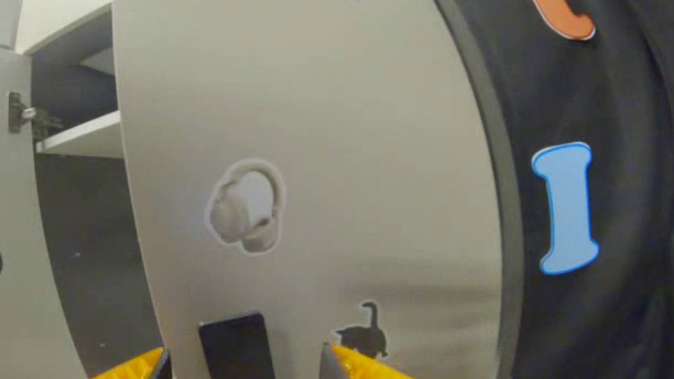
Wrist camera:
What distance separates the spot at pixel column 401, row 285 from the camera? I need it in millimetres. 231 millimetres.
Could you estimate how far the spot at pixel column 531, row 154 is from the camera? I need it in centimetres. 66.0 centimetres.
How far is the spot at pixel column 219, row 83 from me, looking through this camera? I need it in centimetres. 19.1 centimetres.
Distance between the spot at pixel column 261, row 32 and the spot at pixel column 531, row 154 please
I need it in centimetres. 64.7 centimetres.
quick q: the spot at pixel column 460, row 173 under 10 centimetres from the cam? No.
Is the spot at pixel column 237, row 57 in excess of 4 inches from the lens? Yes.
